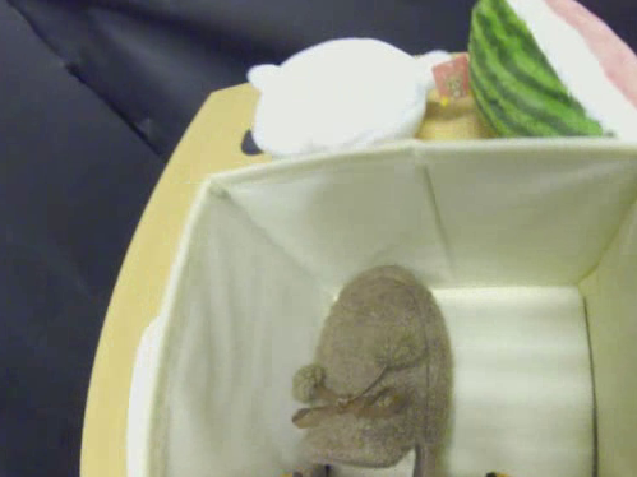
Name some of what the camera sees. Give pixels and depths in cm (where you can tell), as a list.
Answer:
- watermelon-slice cushion (555, 65): 21.2 cm
- white plush (338, 98): 30.8 cm
- brown fuzzy shoe (375, 374)

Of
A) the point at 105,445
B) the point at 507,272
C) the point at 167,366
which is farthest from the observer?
the point at 105,445

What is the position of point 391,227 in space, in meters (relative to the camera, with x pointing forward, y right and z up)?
(0.208, 0.037, 0.007)

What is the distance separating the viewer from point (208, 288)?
0.176 m

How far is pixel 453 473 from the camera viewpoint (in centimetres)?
20.4

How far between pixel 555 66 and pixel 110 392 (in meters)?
0.506

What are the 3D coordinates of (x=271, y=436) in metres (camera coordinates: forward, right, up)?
(0.185, -0.029, -0.112)

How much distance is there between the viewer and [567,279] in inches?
9.28

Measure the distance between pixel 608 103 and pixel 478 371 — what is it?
22.0 centimetres

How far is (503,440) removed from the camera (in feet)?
0.672

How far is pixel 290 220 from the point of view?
0.212 m

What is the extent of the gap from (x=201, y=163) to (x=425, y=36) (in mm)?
385

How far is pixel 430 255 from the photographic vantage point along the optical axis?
0.232m

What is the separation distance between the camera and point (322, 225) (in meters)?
0.214

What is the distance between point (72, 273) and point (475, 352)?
723 millimetres

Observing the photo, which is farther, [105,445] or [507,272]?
[105,445]

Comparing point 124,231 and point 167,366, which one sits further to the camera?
point 124,231

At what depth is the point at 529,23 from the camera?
236mm
